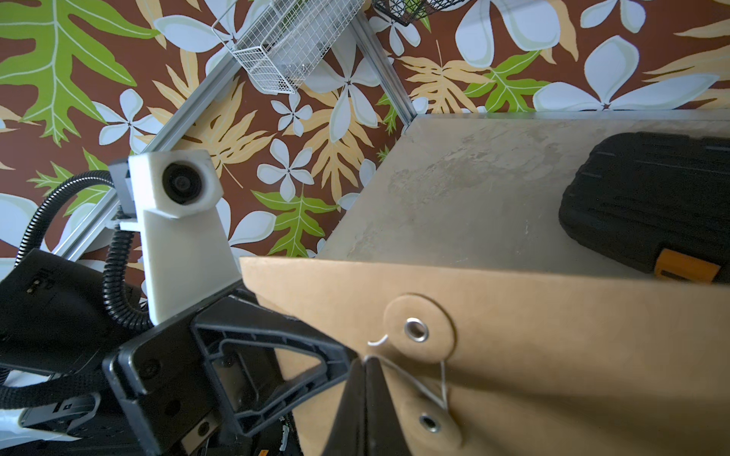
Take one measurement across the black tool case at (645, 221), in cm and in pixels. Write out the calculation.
Physical size ~ 15.8 cm
Endpoints: (642, 271), (653, 133)
Apparent size = sqrt((653 - 642)**2 + (271 - 133)**2) = 138 px
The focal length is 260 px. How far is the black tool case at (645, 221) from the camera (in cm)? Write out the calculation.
Distance = focal length * physical size / apparent size = 260 * 15.8 / 138 = 29.8 cm
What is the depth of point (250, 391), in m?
0.132
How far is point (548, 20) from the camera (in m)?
0.405
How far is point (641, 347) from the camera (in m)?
0.057
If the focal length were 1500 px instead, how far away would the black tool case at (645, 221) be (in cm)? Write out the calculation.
Distance = focal length * physical size / apparent size = 1500 * 15.8 / 138 = 171.7 cm
